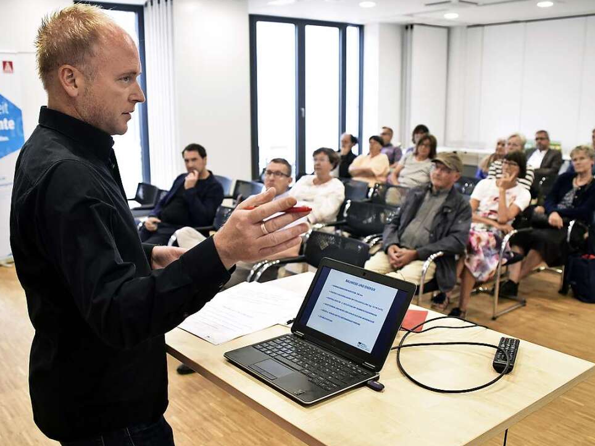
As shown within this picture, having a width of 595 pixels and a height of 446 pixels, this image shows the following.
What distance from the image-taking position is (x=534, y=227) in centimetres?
552

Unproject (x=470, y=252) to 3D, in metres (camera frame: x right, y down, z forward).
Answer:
(1.28, 0.22, 4.54)

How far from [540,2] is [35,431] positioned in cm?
815

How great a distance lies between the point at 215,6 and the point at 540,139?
4917mm

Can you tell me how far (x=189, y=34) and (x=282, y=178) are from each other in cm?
330

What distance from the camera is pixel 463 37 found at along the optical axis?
11.3 m

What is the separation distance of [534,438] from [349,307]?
5.83 feet

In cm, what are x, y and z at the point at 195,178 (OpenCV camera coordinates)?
(-90, -39, 536)

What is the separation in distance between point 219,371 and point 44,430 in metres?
0.46

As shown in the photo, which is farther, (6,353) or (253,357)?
(6,353)

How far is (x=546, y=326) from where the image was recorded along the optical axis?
4.59m

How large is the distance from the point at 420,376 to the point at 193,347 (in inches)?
25.9

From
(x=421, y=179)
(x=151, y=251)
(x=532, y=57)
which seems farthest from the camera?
(x=532, y=57)

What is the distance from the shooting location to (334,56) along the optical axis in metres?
10.4

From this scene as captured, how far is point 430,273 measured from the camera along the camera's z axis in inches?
170

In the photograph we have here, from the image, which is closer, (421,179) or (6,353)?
(6,353)

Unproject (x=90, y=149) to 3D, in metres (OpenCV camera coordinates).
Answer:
(-0.44, -0.15, 1.28)

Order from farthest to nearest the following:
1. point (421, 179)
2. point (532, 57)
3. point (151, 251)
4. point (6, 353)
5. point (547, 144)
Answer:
point (532, 57) > point (547, 144) > point (421, 179) > point (6, 353) > point (151, 251)

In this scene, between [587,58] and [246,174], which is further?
[587,58]

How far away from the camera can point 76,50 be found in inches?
47.1

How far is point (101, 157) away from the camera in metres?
1.32

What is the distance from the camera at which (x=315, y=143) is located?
1044cm

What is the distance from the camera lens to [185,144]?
7.58 meters
